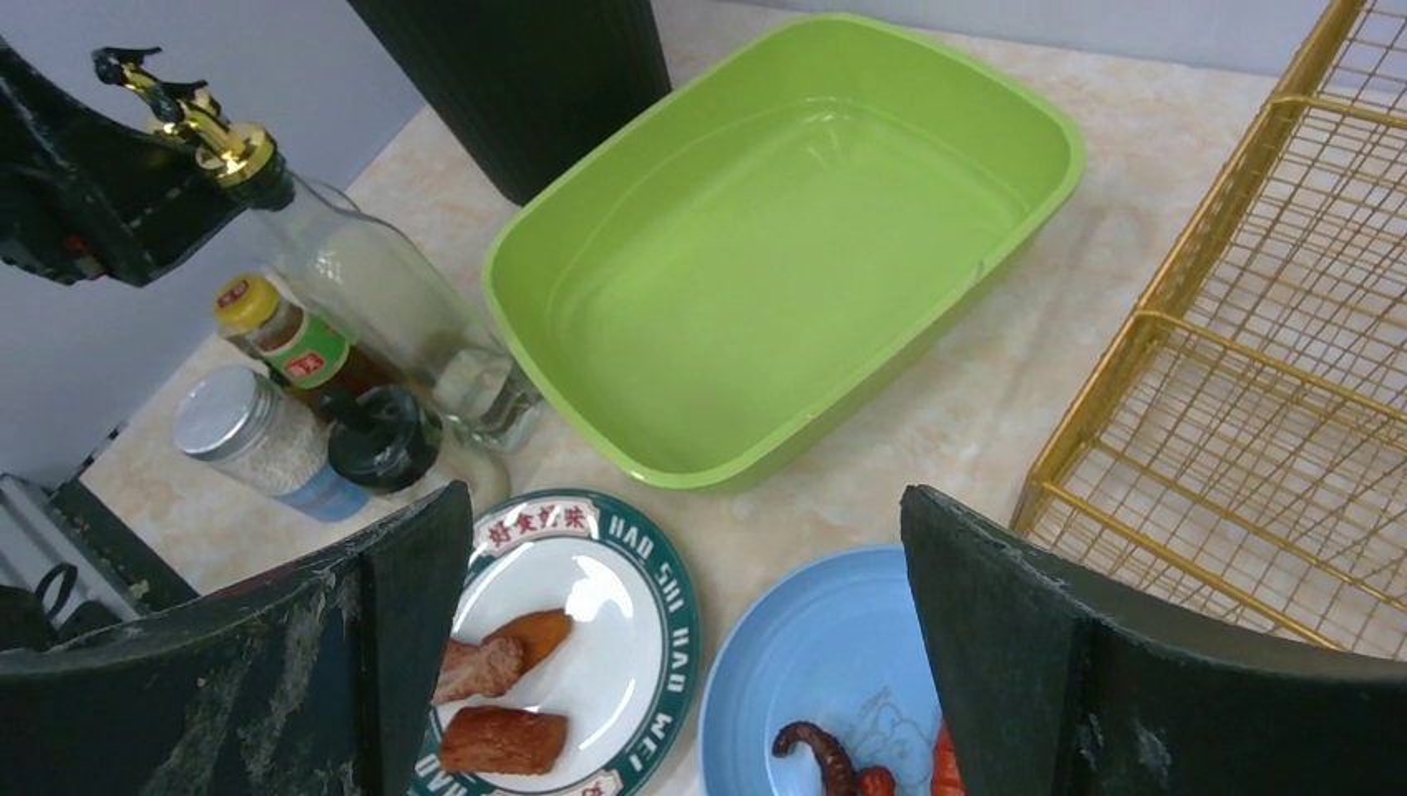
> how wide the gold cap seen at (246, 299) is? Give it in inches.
1.3 in
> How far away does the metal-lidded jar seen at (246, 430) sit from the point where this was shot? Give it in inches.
15.5 in
